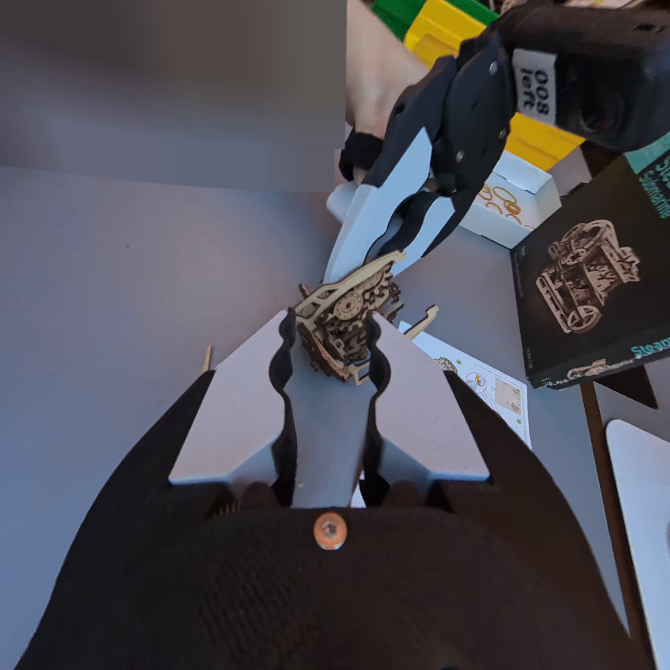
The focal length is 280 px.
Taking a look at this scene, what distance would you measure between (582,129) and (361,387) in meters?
0.197

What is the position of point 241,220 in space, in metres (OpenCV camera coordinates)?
(-0.086, -0.105, 0.258)

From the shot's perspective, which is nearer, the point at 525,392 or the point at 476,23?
the point at 525,392

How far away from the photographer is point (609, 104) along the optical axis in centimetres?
12.6

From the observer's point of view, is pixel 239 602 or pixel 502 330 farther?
pixel 502 330

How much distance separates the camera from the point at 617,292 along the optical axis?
8.81 inches

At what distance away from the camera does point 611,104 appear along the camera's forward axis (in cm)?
12.5

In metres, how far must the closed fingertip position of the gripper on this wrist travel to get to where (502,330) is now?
0.234

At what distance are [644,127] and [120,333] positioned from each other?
0.294 metres

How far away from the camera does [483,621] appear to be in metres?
0.040

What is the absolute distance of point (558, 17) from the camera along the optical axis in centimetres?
13.6

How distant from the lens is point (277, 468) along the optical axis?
7.2 centimetres

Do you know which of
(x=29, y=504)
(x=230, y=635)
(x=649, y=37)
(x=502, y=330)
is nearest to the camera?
(x=230, y=635)

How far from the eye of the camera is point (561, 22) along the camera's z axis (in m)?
0.133

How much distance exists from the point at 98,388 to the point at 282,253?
16.6cm

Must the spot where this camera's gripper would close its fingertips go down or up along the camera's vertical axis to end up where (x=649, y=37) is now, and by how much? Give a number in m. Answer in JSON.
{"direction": "up", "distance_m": 0.100}

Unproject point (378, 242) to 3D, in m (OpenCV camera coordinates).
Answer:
(0.032, -0.067, 0.204)

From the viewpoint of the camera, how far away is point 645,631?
0.203 metres

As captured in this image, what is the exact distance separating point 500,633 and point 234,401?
0.071 metres

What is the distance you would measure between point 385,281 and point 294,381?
97 millimetres

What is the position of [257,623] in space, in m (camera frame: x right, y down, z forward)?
(-0.011, 0.041, 0.040)

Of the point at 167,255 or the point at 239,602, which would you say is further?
the point at 167,255

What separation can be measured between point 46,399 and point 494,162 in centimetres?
31.5

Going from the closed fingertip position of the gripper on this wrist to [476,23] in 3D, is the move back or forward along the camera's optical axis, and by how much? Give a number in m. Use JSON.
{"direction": "forward", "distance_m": 0.312}

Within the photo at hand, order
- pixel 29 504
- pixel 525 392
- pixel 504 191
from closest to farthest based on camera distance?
pixel 29 504
pixel 525 392
pixel 504 191

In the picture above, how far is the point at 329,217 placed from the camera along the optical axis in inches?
11.67

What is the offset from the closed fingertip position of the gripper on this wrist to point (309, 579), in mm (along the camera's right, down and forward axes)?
(-2, 52, -109)
